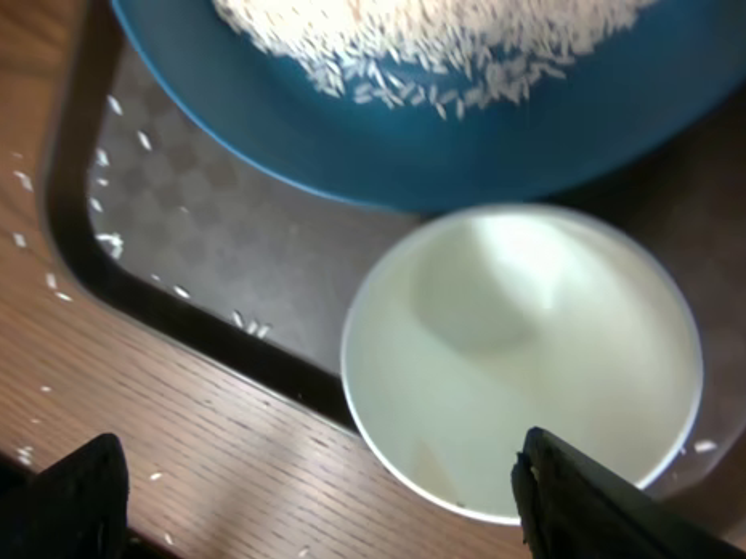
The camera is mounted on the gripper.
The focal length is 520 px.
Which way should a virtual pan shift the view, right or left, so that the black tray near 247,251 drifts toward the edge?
Right
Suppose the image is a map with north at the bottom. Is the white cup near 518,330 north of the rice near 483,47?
Yes
